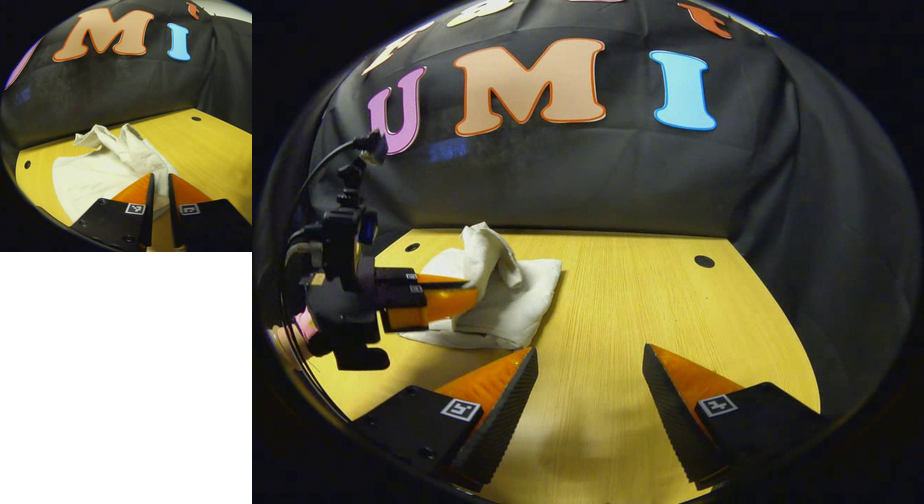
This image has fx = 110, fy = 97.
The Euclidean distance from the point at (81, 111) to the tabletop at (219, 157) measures 49.6 cm.
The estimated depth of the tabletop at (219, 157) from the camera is 25.0 cm.
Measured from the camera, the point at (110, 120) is 44.1 cm away.
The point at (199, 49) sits 42.8 cm from the camera.
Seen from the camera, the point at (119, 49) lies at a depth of 31.4 cm.
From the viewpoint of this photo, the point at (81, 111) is 37.0 cm away.
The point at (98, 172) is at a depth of 23.3 cm.
